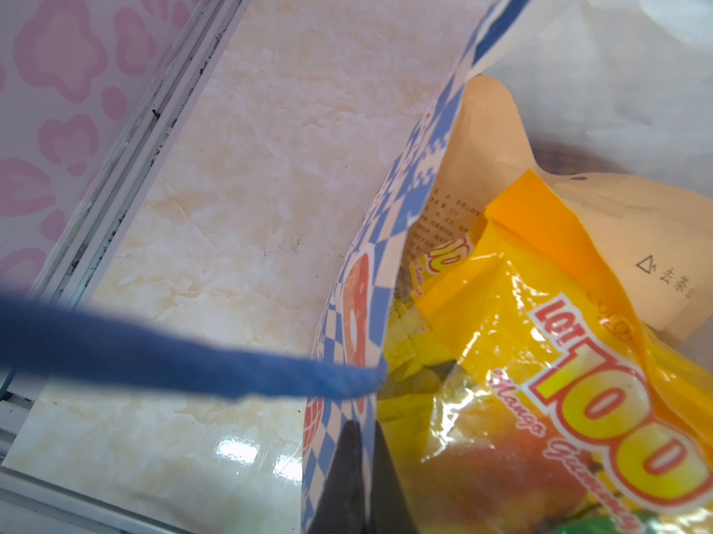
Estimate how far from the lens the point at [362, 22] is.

40.3 centimetres

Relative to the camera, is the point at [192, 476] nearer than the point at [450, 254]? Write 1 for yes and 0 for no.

0

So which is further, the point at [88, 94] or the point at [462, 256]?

the point at [88, 94]

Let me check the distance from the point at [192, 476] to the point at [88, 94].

38.7 centimetres

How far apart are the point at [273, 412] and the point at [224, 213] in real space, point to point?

20.7 centimetres

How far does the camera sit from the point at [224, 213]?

33.7 centimetres

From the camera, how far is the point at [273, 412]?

30.9 centimetres

